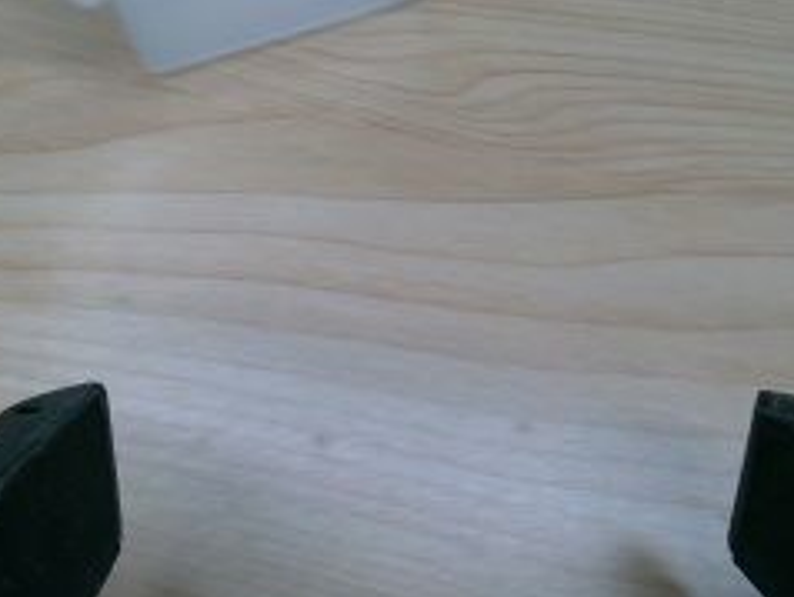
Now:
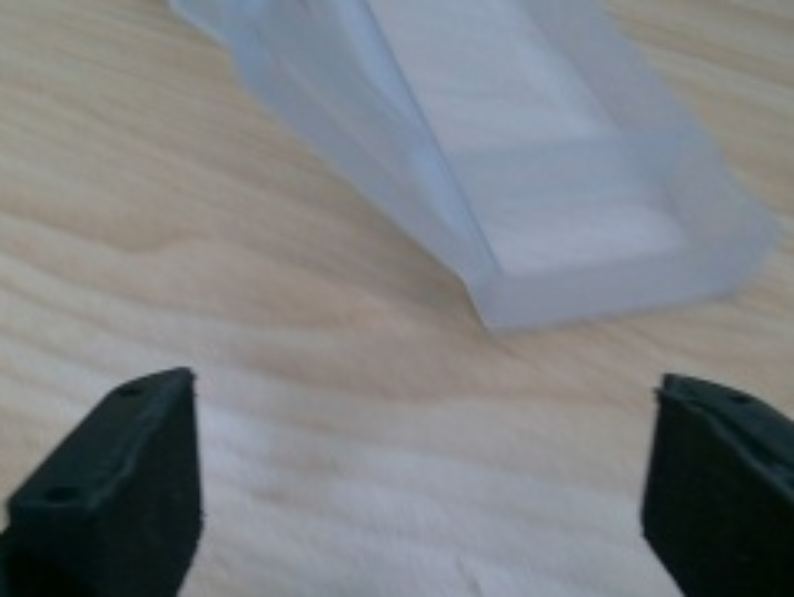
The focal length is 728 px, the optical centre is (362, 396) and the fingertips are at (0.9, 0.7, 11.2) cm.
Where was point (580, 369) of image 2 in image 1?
[250, 93]
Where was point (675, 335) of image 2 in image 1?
[350, 47]
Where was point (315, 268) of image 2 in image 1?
out of view
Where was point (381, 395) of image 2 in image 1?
[36, 151]
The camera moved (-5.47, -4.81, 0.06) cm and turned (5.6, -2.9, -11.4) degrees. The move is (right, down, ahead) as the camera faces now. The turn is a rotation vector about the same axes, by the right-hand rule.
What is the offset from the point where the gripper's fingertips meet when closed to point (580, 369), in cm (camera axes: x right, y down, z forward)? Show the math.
Same point in image 1: (250, 93)
Lens distortion: small
Corrected for the turn = (250, 93) rotated by (-5.6, 2.9, 11.4) degrees = (343, 162)
Shift in x = 343 − 580 = -237 px
Pixels from centre = 343 − 362 = -19 px
Depth = (focal length × move right − pixels from centre × move ahead) ÷ shift = (728 × (-5.47) − (-19) × 0.06) ÷ (-237) = (-3982.16 − (-1.14)) ÷ (-237) = -3981.02 ÷ (-237) = 16.8 cm
Right of the camera = (x − centre x) × depth ÷ focal length = (580 − 362) × 16.8 ÷ 728 = 5.0 cm
Down from the camera = (y − centre y) × depth ÷ focal length = (369 − 396) × 16.8 ÷ 728 = -0.6 cm
Offset = (right, down, depth) − fingertips = (5.0, -0.6, 16.8) − (0.9, 0.7, 11.2) = (4.1, -1.3, 5.6) cm
Between the fingers? no
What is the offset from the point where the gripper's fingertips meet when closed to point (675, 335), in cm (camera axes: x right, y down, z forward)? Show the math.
Same point in image 1: (350, 47)
Lens distortion: small
Corrected for the turn = (350, 47) rotated by (-5.6, 2.9, 11.4) degrees = (446, 137)
Shift in x = 446 − 675 = -229 px
Pixels from centre = 446 − 362 = 84 px
Depth = (focal length × move right − pixels from centre × move ahead) ÷ shift = (728 × (-5.47) − 84 × 0.06) ÷ (-229) = (-3982.16 − 5.04) ÷ (-229) = -3987.2 ÷ (-229) = 17.4 cm
Right of the camera = (x − centre x) × depth ÷ focal length = (675 − 362) × 17.4 ÷ 728 = 7.5 cm
Down from the camera = (y − centre y) × depth ÷ focal length = (335 − 396) × 17.4 ÷ 728 = -1.5 cm
Offset = (right, down, depth) − fingertips = (7.5, -1.5, 17.4) − (0.9, 0.7, 11.2) = (6.6, -2.2, 6.2) cm
Between the fingers? no
